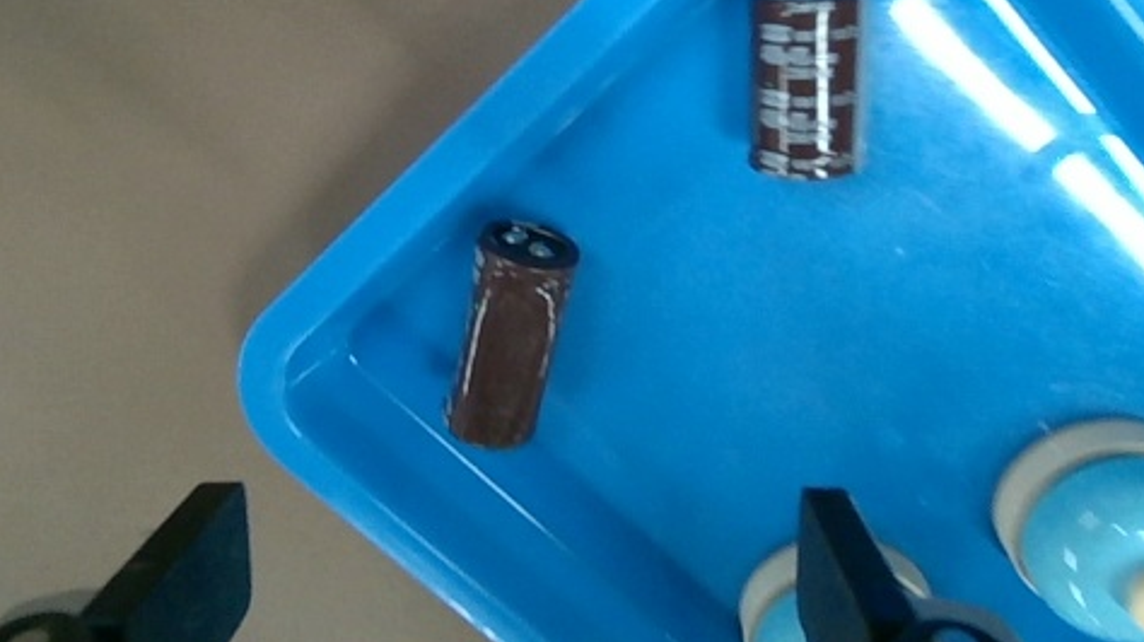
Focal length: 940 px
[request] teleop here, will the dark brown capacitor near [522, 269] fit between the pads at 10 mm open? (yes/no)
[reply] No
